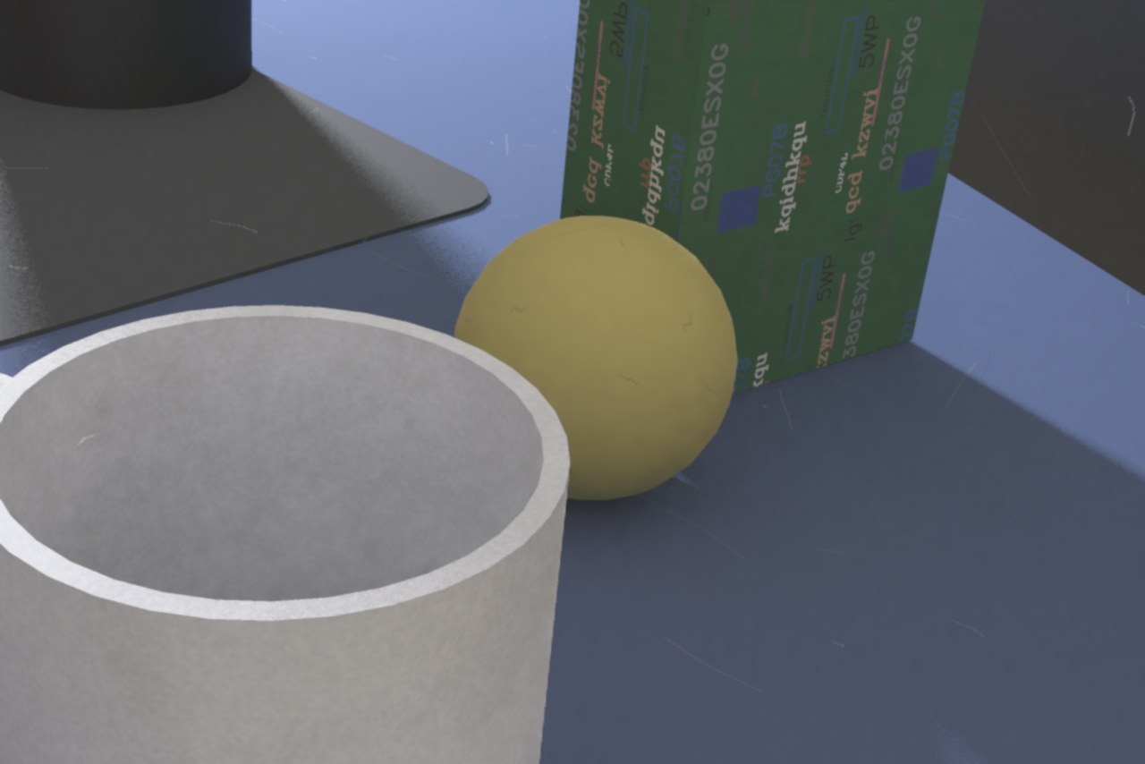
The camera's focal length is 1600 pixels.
Measured from the camera, the ball at x=610, y=345 is 29.2 centimeters away.
Relative to the camera, the spot at x=540, y=80 sits at a depth of 55.8 centimeters.
Relative to the camera, the spot at x=197, y=318 sits at a depth of 20.5 centimeters.
The 3D distance between the spot at x=61, y=359 and the spot at x=197, y=318 comes to 1.9 centimeters.
Straight-line distance, the spot at x=340, y=591 to the ball at x=610, y=345: 8.3 centimeters.
The distance of the spot at x=540, y=80 from the spot at x=326, y=414 is about 36.1 centimeters.
Ranking the spot at x=351, y=729 and the spot at x=340, y=591 by depth, the farther comes out as the spot at x=340, y=591.
